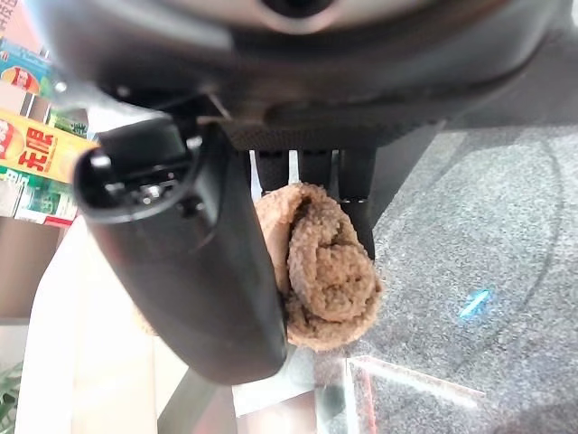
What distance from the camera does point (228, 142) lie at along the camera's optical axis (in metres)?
0.068

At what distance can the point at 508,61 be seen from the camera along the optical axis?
0.047 meters

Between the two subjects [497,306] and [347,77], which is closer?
[347,77]

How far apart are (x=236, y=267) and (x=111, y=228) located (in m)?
0.030

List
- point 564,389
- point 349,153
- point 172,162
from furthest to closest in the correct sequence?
1. point 564,389
2. point 349,153
3. point 172,162

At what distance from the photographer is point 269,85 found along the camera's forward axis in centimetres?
4.9

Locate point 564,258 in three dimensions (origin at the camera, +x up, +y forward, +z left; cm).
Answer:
(-4.5, 35.9, -36.9)

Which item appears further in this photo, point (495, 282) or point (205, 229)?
point (495, 282)

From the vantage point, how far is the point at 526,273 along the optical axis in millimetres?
382

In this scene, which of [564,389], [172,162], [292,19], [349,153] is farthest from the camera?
[564,389]

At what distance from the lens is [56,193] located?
0.430 m

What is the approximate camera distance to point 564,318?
346 mm

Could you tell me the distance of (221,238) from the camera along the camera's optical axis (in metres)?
0.066

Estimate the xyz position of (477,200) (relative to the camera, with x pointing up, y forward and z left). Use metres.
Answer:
(0.039, 0.438, -0.304)

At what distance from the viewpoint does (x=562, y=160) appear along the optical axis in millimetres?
378

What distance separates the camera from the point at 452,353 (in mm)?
419

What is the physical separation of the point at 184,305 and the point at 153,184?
0.106 ft

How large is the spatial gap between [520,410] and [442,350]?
110mm

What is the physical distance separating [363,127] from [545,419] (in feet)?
1.584

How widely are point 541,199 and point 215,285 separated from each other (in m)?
0.497

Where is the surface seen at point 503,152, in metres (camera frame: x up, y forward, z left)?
(0.113, 0.427, -0.338)

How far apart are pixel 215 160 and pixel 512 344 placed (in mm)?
488

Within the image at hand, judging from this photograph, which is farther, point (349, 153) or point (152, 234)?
point (349, 153)
